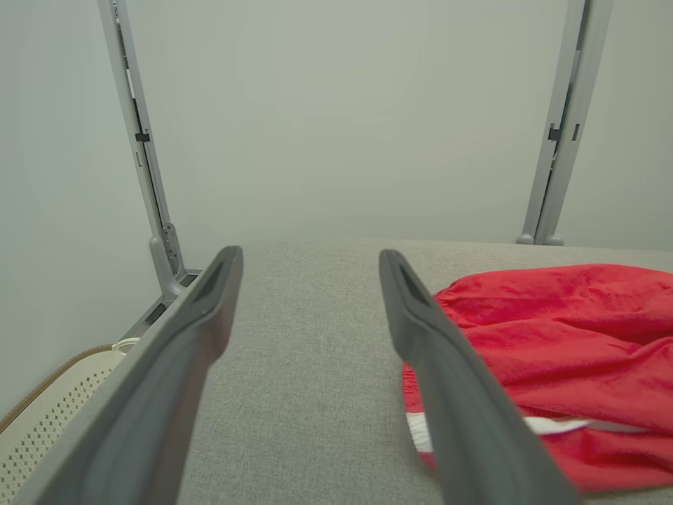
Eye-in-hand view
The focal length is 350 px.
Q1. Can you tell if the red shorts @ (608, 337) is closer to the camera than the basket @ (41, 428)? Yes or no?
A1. Yes

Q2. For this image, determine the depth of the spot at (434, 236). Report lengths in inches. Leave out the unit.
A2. 36.0

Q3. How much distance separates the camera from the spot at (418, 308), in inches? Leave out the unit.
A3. 3.5

